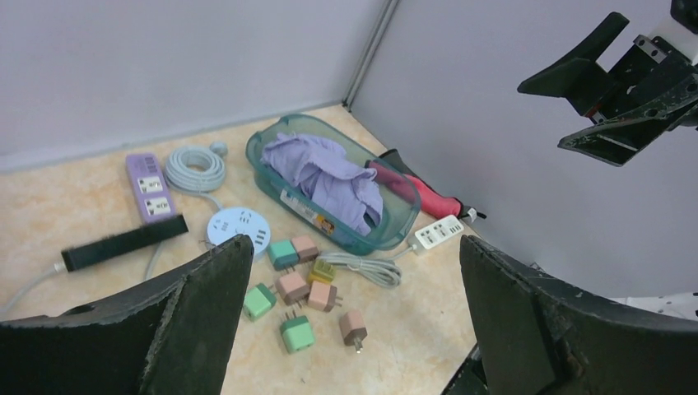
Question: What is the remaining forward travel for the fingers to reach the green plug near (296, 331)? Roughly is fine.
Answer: Looks like 113 mm.

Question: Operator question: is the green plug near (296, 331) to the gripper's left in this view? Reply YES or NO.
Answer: YES

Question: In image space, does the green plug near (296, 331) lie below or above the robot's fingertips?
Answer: In the image, the green plug near (296, 331) is below the robot's fingertips.

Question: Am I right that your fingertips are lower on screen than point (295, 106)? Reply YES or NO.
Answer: YES.

